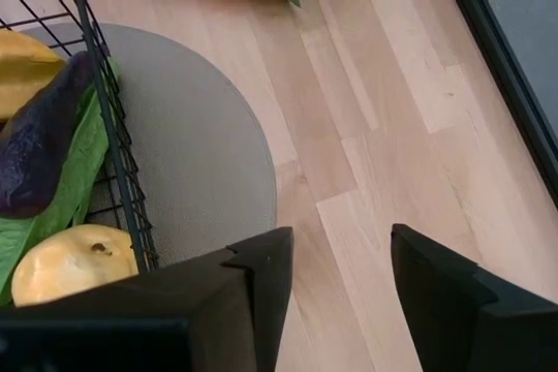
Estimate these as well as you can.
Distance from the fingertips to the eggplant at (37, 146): 0.20 meters.
